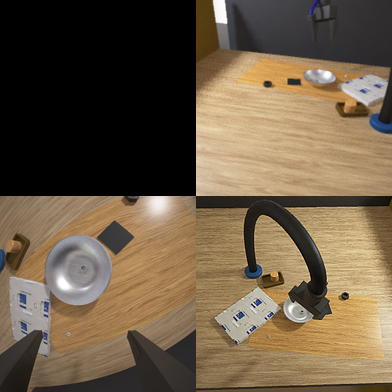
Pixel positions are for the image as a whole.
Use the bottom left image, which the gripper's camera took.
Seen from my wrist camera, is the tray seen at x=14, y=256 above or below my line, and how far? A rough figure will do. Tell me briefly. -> 4 inches up relative to the gripper axis.
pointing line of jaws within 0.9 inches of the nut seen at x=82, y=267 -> no
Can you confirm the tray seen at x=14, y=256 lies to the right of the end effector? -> no
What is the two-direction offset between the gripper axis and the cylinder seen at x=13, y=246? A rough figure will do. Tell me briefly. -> Go 8 inches left and 5 inches up.
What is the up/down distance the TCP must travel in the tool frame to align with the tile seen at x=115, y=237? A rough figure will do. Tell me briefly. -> Should be 5 inches up.
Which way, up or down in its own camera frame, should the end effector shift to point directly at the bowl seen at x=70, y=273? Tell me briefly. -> Up.
